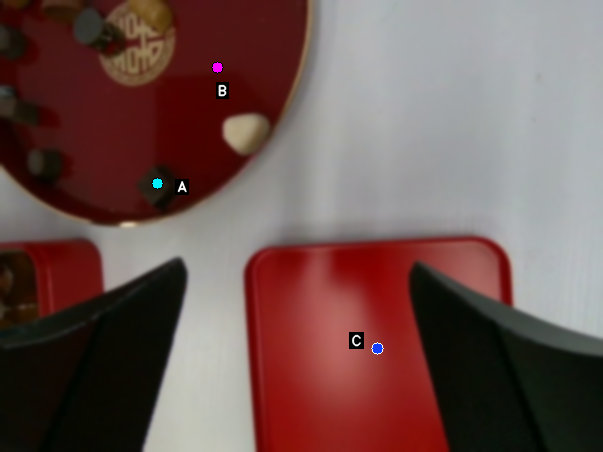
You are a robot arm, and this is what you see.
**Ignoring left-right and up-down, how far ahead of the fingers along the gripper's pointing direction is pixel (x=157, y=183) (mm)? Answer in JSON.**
{"value_mm": 122}

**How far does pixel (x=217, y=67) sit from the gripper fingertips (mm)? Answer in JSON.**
{"value_mm": 204}

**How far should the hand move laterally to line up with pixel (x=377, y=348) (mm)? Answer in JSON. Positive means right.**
{"right_mm": 56}

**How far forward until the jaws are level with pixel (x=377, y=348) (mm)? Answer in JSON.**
{"value_mm": 20}

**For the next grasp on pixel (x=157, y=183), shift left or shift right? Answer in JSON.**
{"value": "left"}

